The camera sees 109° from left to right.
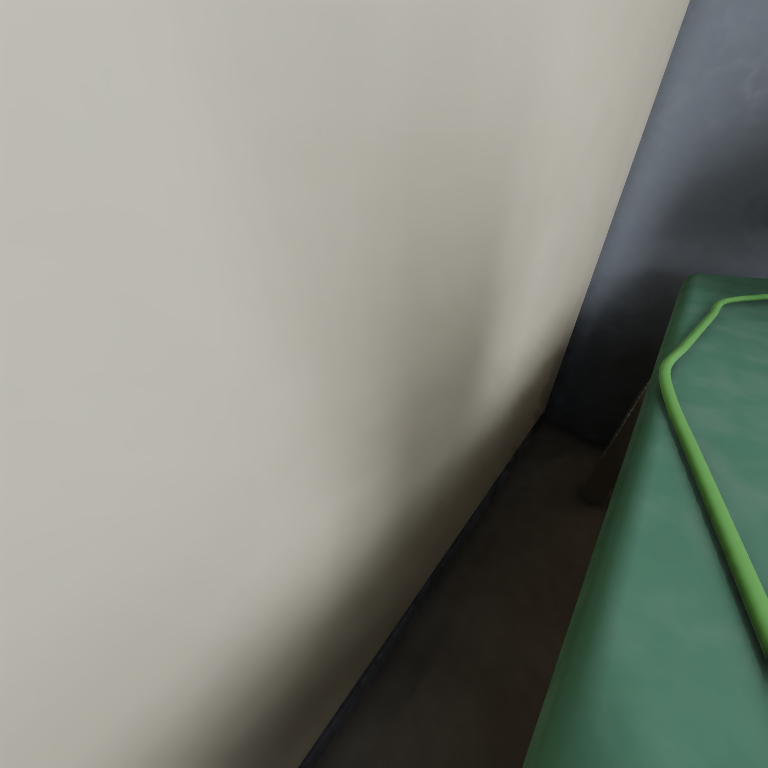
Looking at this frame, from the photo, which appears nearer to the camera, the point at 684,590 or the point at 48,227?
the point at 48,227

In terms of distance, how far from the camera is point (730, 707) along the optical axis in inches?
5.07

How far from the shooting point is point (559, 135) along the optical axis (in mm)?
351

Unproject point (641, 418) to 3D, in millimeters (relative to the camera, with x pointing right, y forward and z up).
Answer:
(277, 293, -37)

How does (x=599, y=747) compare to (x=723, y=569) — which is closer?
(x=599, y=747)

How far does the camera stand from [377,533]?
39.0 cm

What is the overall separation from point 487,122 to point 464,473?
0.581 m

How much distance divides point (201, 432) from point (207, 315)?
6.8 cm

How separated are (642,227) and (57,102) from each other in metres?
1.100

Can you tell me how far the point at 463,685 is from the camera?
2.079 feet

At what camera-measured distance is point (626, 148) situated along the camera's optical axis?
2.008ft

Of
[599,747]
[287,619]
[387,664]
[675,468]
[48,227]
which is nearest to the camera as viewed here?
[48,227]

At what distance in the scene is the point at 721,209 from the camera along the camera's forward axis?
645mm

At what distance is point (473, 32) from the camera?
7.69 inches

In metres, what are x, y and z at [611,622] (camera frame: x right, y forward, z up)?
(0.131, 0.157, -0.137)

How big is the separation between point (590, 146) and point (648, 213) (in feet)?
1.535

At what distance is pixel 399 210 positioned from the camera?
0.205 metres

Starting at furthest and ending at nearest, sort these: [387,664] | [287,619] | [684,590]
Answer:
[387,664] → [287,619] → [684,590]

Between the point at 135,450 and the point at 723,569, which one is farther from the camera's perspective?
the point at 723,569

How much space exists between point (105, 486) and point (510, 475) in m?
1.155

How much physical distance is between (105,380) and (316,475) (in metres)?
0.164

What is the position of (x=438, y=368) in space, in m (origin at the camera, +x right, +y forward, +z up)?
(0.069, 0.343, 0.019)

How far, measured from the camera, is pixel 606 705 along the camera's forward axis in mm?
132
